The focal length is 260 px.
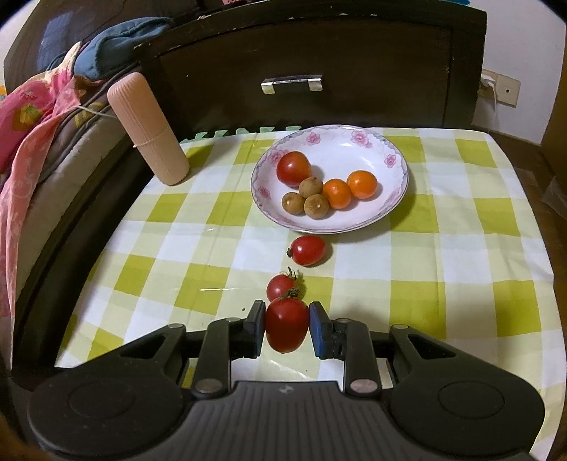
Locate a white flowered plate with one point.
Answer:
[354,220]

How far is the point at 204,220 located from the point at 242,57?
25.0cm

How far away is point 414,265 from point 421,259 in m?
0.011

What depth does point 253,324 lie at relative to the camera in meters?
0.106

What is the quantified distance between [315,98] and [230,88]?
139mm

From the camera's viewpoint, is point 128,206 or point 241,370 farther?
point 128,206

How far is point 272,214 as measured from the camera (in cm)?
27.6

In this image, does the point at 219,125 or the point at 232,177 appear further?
the point at 219,125

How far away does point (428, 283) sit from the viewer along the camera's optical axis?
22.4 cm

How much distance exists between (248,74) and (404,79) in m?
0.230

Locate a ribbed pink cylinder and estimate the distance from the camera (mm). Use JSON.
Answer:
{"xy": [149, 131], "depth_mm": 300}

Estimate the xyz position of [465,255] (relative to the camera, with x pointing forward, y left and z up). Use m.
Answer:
(0.225, -0.185, -0.010)

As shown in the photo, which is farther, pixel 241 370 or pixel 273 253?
pixel 273 253

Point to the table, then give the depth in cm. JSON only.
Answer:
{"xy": [461, 248], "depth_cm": 23.1}

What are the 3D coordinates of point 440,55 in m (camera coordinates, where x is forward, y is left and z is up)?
(0.229, -0.201, 0.246)

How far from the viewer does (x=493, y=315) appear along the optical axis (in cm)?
18.5

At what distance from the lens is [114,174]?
37.0cm

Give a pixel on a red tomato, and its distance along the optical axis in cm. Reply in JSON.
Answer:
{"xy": [287, 325], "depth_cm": 13.0}

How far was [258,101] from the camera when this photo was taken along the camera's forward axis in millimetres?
379

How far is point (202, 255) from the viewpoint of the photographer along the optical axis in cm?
30.2

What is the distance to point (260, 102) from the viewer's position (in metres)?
0.381
